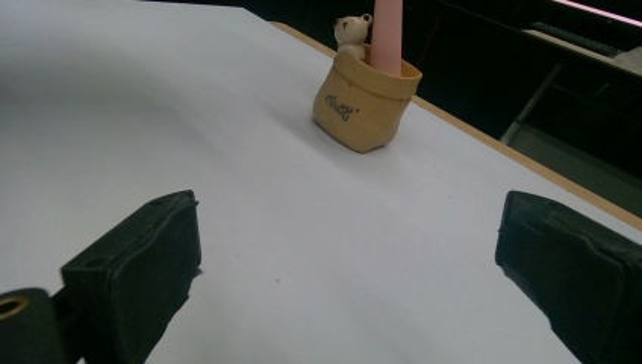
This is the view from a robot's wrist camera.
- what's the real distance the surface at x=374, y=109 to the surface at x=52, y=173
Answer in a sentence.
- The distance separating the surface at x=374, y=109 and the surface at x=52, y=173 is roughly 23.0 cm.
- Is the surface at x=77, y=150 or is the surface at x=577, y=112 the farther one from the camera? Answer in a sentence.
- Looking at the surface at x=77, y=150 and the surface at x=577, y=112, the one further back is the surface at x=577, y=112.
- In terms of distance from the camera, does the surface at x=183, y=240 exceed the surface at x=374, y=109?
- No.
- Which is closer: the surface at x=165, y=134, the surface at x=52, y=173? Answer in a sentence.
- Looking at the surface at x=165, y=134 and the surface at x=52, y=173, what sits nearer the lens is the surface at x=52, y=173.
